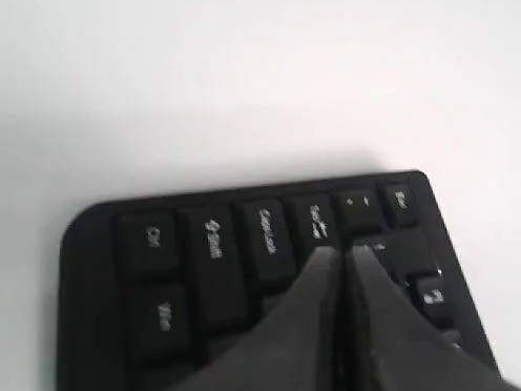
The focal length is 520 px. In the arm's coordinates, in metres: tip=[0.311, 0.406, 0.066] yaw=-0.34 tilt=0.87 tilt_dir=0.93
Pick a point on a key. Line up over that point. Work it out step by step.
Key: pixel (215, 278)
Going straight down, the gripper lands at: (262, 350)
Gap right in the picture ~ -0.022 m
Gap up in the picture ~ 0.019 m
Picture right, in the arm's axes = (cos(yaw), sin(yaw)) = (cos(-0.34), sin(-0.34)) = (0.943, -0.333)
Picture up, in the arm's axes = (-sin(yaw), cos(yaw)) = (0.333, 0.943)
Move = gap right * picture right + gap up * picture up = -0.022 * (0.943, -0.333) + 0.019 * (0.333, 0.943) = (-0.014, 0.025) m
Target = tip + move = (0.311, 0.406) + (-0.014, 0.025) = (0.297, 0.431) m
Distance to move = sqrt((-0.014)**2 + 0.025**2) = 0.029 m
Lined up to begin with (within 0.02 m)? 0.029 >= 0.02, so no
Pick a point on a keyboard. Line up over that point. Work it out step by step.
Keyboard: pixel (169, 278)
Going straight down, the gripper lands at: (262, 350)
Gap right in the picture ~ -0.036 m
Gap up in the picture ~ 0.018 m
Picture right, in the arm's axes = (cos(yaw), sin(yaw)) = (cos(-0.34), sin(-0.34)) = (0.943, -0.333)
Picture up, in the arm's axes = (-sin(yaw), cos(yaw)) = (0.333, 0.943)
Move = gap right * picture right + gap up * picture up = -0.036 * (0.943, -0.333) + 0.018 * (0.333, 0.943) = (-0.028, 0.029) m
Target = tip + move = (0.311, 0.406) + (-0.028, 0.029) = (0.283, 0.435) m
Distance to move = sqrt((-0.028)**2 + 0.029**2) = 0.040 m
Lined up to begin with (within 0.02 m)? 0.040 >= 0.02, so no
